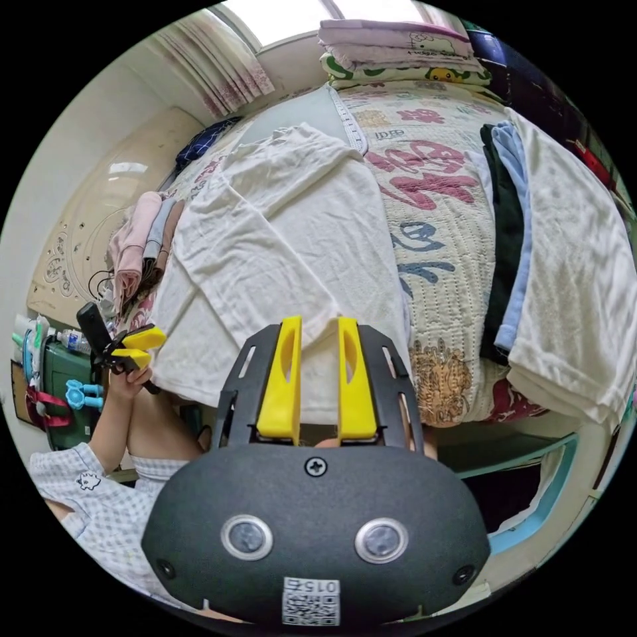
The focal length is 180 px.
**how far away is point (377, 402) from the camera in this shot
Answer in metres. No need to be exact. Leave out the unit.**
0.07

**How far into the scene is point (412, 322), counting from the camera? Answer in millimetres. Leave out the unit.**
201

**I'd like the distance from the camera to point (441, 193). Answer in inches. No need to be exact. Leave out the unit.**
9

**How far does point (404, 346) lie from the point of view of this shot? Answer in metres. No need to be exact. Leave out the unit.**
0.18

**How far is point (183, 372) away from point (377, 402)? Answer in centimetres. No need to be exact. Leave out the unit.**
36

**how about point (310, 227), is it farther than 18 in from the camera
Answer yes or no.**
no

